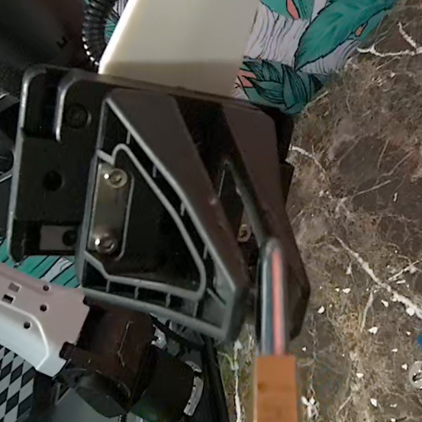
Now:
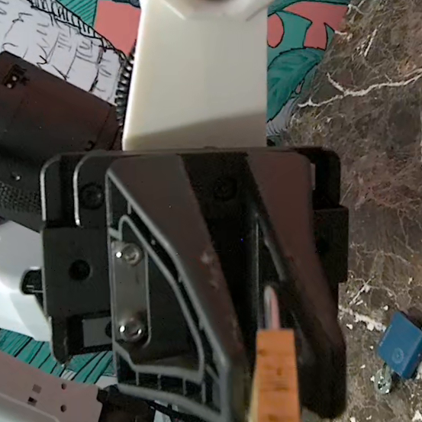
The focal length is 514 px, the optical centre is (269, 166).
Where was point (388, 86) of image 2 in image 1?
out of view
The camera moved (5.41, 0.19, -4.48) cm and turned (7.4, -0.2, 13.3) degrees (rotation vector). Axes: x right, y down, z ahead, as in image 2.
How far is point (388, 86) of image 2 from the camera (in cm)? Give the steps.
In image 1: out of view, so can't triangulate
Estimated depth: about 58.2 cm
